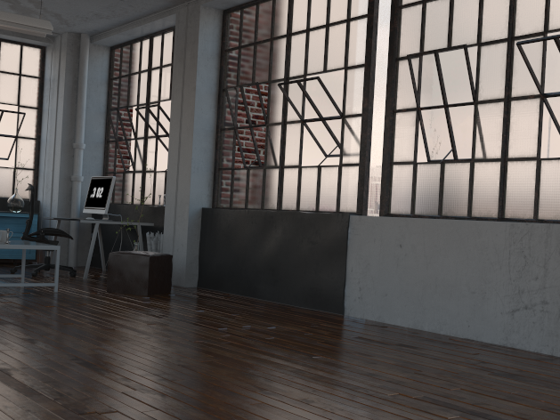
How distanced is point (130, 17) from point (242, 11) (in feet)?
6.45

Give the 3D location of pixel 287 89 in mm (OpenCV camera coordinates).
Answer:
(71, -1158, 7607)

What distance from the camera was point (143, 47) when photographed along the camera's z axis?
10.8 metres

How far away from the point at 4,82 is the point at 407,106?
707 cm

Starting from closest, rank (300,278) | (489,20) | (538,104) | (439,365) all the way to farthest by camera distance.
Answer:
(439,365) → (538,104) → (489,20) → (300,278)

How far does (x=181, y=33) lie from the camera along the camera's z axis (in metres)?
9.26

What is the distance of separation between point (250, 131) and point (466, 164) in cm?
309

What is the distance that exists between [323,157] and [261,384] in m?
37.8

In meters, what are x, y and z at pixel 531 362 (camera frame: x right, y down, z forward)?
(1.58, 0.96, 4.88)

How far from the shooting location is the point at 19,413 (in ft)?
10.2

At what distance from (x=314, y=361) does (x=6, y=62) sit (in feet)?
28.4

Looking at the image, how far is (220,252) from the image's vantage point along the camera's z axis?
8628 mm

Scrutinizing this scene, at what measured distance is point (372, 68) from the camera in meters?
7.03

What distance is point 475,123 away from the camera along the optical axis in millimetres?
6043

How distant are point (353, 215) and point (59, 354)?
322 centimetres

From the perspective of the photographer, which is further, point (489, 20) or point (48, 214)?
point (48, 214)

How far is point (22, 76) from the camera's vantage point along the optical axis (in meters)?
11.7

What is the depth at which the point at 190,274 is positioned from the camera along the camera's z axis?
8.94 metres

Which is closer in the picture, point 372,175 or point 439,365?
point 439,365

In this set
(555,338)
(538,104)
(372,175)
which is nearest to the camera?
(555,338)

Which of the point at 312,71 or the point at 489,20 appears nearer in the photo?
the point at 489,20

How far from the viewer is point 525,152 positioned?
18.5 ft

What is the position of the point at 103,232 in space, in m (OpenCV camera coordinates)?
(-2.44, 0.32, 11.10)
